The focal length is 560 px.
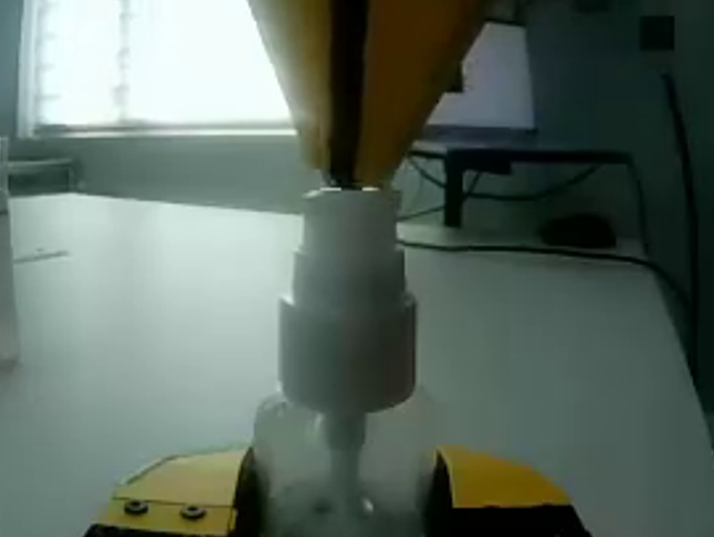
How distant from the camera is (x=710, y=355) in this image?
99.0 cm

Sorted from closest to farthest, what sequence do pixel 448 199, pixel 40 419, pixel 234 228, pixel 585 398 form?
1. pixel 40 419
2. pixel 585 398
3. pixel 234 228
4. pixel 448 199

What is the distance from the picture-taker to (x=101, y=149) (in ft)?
5.633

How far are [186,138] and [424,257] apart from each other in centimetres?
115.7

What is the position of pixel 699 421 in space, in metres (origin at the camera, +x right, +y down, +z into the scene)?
(0.152, 0.071, 0.209)

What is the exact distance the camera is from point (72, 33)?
1717 mm

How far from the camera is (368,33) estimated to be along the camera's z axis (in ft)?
0.249

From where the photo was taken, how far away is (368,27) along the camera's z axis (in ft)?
0.249

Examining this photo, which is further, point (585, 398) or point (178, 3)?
point (178, 3)

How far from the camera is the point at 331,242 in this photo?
0.080m

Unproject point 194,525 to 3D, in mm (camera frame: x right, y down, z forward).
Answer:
(-24, 39, 76)

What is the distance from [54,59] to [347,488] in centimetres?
219.8

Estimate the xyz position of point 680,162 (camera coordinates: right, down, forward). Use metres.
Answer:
(0.636, -0.190, 0.947)

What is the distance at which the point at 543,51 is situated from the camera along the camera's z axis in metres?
1.028

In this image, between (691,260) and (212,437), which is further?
(691,260)

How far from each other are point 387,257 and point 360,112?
0.072 ft

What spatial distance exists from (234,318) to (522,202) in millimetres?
858

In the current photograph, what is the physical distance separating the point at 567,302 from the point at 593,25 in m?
0.803

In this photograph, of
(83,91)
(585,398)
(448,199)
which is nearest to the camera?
(585,398)

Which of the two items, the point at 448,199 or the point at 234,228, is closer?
the point at 234,228

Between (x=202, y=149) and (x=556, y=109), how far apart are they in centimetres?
98.4

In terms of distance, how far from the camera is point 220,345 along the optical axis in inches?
12.43

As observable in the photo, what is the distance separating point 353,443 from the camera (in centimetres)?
8.6
